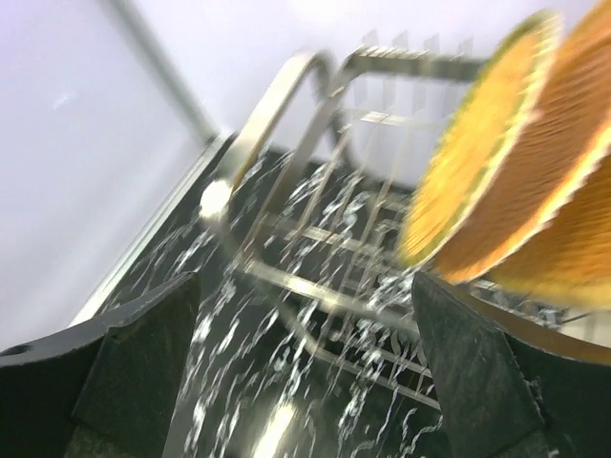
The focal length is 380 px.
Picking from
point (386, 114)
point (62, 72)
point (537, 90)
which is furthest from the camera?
point (62, 72)

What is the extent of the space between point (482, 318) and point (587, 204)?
0.518ft

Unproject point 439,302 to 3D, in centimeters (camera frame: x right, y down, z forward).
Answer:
(4.1, 2.2, 11.7)

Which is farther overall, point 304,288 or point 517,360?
point 304,288

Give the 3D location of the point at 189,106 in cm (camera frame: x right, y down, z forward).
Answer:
(-27.4, -29.0, 85.1)

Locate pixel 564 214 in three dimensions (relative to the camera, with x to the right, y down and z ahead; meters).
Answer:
(0.149, -0.011, 0.216)

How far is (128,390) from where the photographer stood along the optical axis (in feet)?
0.301

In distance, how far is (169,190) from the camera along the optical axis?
88.5cm

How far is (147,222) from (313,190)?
385 mm

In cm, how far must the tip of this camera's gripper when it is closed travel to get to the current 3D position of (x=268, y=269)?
13.3

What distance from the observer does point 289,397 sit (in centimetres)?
57.9

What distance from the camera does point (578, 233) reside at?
0.648 feet

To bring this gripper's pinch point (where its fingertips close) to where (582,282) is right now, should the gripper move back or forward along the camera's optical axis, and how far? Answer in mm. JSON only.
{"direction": "forward", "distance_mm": 20}

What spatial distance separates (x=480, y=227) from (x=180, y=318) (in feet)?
0.581

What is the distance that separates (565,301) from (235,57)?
0.627 metres

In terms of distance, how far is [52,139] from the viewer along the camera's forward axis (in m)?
0.646

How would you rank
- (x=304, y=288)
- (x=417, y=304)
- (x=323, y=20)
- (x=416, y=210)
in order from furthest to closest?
(x=323, y=20) → (x=416, y=210) → (x=304, y=288) → (x=417, y=304)

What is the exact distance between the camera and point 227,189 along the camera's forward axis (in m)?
0.265

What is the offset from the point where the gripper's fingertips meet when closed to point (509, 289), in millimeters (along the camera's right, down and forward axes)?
(126, 16, 82)

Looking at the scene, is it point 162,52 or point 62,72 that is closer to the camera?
point 62,72

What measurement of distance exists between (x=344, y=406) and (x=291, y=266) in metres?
0.253

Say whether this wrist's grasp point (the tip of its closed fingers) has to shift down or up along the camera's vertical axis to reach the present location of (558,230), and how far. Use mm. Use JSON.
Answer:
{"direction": "up", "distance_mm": 21}

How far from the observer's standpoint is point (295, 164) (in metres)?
0.327

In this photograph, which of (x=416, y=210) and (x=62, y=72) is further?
(x=62, y=72)

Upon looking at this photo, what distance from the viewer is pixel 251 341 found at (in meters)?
0.638

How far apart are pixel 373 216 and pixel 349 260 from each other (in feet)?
0.306

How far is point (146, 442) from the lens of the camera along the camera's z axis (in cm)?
10.1
